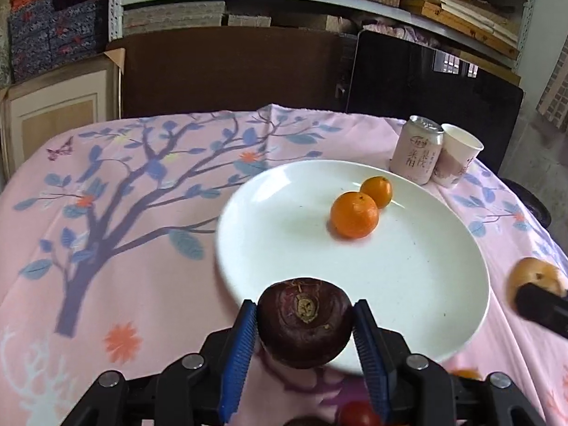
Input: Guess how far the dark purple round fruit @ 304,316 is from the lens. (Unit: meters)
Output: Roughly 0.113 m from the viewpoint.
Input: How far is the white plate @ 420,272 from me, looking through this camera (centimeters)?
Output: The depth is 26.8 cm.
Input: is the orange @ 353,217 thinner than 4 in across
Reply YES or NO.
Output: YES
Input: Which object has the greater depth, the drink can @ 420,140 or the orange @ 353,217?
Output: That would be the drink can.
